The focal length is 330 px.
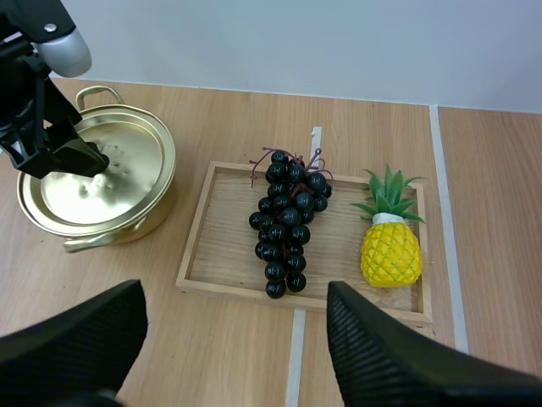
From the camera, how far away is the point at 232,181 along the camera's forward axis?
1.368 ft

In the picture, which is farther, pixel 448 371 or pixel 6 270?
pixel 6 270

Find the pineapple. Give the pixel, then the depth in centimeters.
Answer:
(389, 249), 30.9 centimeters

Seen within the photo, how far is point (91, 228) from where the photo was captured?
319mm

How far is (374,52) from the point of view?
0.410 meters

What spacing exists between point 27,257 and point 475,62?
0.595 metres

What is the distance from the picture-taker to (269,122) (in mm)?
470

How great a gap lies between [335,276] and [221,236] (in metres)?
0.137

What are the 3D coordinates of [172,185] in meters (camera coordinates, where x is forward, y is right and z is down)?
(0.386, -0.118, -0.025)

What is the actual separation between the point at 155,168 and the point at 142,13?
8.23 inches

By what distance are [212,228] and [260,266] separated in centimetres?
7.4

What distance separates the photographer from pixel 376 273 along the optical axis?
311mm

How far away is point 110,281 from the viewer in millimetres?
372

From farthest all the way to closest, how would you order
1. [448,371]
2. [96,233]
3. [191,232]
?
[191,232] > [96,233] > [448,371]

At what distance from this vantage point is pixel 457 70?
0.417 metres

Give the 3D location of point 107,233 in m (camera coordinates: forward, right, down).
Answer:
(0.303, -0.153, 0.025)

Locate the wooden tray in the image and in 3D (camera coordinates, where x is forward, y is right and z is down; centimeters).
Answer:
(222,230), at (38.7, -6.0, 2.8)

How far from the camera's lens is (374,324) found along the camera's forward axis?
8.1cm

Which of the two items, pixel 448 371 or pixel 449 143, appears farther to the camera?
pixel 449 143
